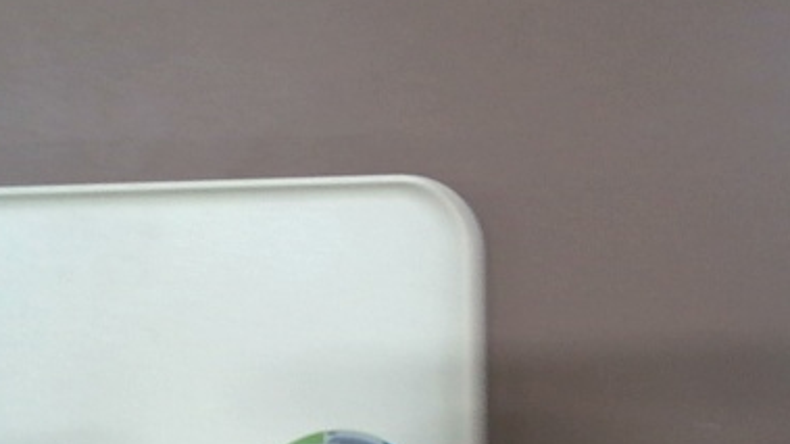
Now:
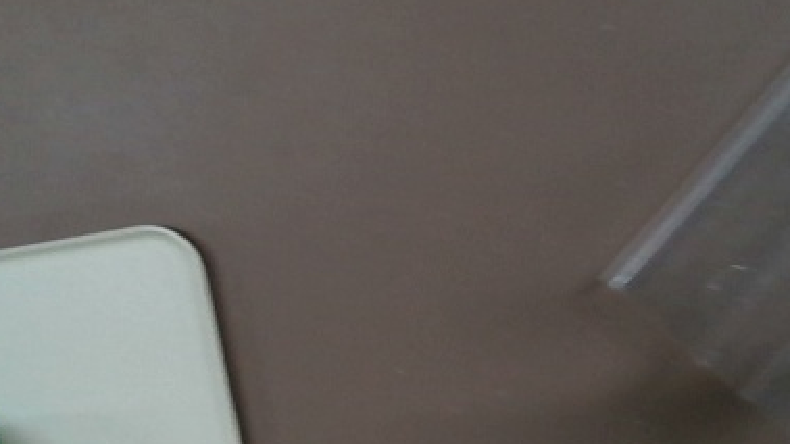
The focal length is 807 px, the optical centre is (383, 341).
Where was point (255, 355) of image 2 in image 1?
[511, 380]
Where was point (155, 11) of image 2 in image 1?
out of view
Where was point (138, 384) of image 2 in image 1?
[338, 402]
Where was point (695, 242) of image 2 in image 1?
out of view
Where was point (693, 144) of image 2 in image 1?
out of view
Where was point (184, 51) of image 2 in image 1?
out of view
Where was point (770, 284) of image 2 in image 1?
out of view
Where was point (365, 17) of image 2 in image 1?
out of view
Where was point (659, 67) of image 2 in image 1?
out of view
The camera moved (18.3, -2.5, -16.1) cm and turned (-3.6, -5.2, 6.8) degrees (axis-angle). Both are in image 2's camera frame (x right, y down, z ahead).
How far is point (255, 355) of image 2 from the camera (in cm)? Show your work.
Same point in image 1: (511, 380)
Lens distortion: small
With the camera's turn undone = (511, 380) rotated by (3.6, 5.2, -6.8) degrees = (588, 309)
Parallax in x = 588 - 255 = 333 px
Pixels from centre = 588 - 383 = 205 px
Depth = (focal length * move right - pixels from centre * move ahead) / parallax = (807 * 18.3 - 205 * (-16.1)) / 333 = (14768.1 - (-3300.5)) / 333 = 18068.6 / 333 = 54.3 cm
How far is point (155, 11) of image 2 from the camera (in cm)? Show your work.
Same point in image 1: out of view, so can't triangulate
Depth by eye: about 50.0 cm
